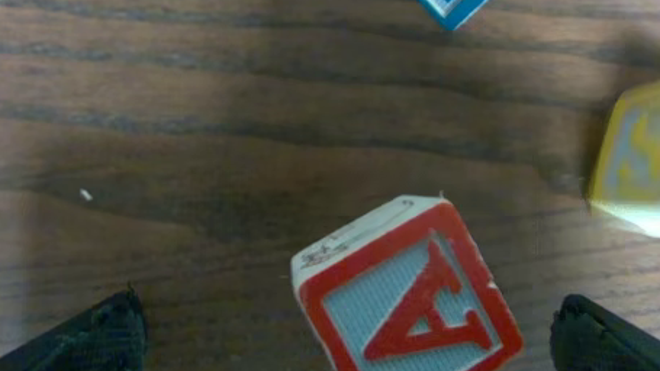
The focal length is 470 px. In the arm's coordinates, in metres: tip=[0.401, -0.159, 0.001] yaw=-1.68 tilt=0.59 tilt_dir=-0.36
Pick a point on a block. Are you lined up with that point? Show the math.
Block: at (396, 290)
Going straight down, the gripper lands at: (345, 319)
Error right in the picture ≈ 0.005 m
Error up in the picture ≈ 0.010 m
Picture right, in the arm's axes = (cos(yaw), sin(yaw)) = (cos(-1.68), sin(-1.68)) = (-0.109, -0.994)
Picture up, in the arm's axes = (-sin(yaw), cos(yaw)) = (0.994, -0.109)
Move = error right × picture right + error up × picture up = 0.005 × (-0.109, -0.994) + 0.010 × (0.994, -0.109) = (0.009, -0.006) m
New position = tip + move = (0.401, -0.159) + (0.009, -0.006) = (0.410, -0.165) m
Length of the move = √(0.009² + (-0.006)²) = 0.011 m
Lined up (within 0.02 m)? 0.011 < 0.02, so yes
